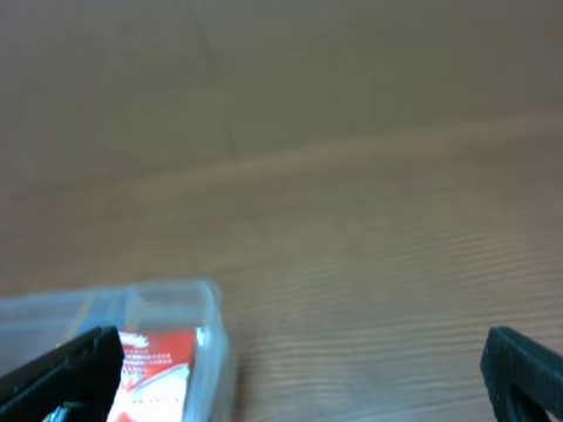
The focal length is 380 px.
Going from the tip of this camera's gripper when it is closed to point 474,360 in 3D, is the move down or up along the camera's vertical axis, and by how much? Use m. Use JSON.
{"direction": "down", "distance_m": 0.099}

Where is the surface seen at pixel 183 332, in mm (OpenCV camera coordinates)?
(-85, 105, 334)

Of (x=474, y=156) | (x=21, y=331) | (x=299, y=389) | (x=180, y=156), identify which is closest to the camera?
(x=299, y=389)

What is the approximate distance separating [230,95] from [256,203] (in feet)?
0.62

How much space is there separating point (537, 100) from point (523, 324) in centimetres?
46.4

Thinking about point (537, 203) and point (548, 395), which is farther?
point (537, 203)

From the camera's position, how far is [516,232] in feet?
1.40

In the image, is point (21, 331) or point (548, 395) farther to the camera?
point (21, 331)

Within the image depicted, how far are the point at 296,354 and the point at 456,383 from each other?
0.480ft

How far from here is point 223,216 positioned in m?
0.56

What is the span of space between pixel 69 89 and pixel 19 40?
87 millimetres

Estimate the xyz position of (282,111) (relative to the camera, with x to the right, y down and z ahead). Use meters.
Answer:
(0.002, -0.166, 0.638)

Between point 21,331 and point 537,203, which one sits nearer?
point 21,331

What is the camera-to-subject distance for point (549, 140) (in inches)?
21.36

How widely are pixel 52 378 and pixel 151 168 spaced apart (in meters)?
0.67

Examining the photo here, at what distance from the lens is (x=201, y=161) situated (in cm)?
69.4

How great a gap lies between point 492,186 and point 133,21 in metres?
0.55

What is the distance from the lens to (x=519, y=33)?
0.56 meters

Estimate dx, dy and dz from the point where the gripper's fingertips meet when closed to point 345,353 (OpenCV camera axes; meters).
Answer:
(0.058, 0.102, 0.267)

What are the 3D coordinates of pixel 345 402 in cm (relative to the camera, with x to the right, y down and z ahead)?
(5.6, 16.7, 32.8)

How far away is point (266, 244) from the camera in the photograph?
1.632 ft

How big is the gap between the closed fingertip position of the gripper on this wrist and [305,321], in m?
0.32

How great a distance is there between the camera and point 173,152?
683 mm

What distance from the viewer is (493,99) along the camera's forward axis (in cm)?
62.9

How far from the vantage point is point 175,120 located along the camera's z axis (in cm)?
64.4

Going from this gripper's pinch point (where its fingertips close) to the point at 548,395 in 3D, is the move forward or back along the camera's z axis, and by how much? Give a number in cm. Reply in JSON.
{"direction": "back", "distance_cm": 2.7}

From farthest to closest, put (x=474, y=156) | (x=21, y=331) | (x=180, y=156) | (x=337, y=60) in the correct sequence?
(x=180, y=156), (x=337, y=60), (x=474, y=156), (x=21, y=331)
